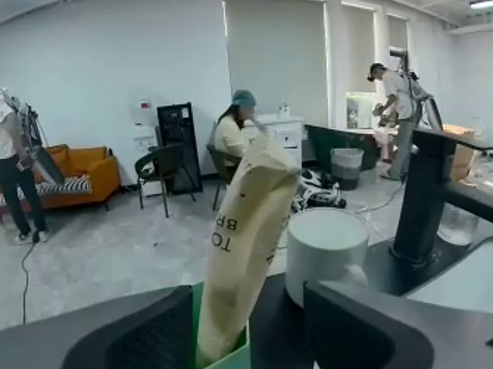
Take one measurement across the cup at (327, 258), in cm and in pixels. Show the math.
Physical size ≈ 7.1 cm
Edges: (287, 258), (364, 258)
Size in the image = 364 - 287 = 77 px
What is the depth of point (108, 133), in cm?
249.4
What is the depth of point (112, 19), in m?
2.104
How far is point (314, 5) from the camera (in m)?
2.673
